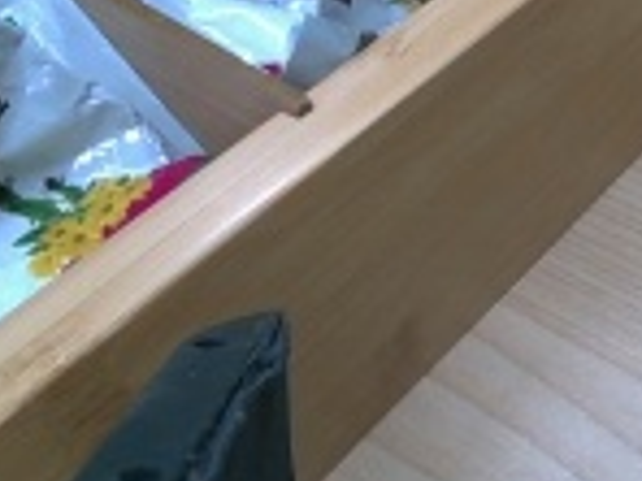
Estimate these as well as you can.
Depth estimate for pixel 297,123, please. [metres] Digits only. 0.138
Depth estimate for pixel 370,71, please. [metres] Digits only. 0.144
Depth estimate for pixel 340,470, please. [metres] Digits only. 0.183
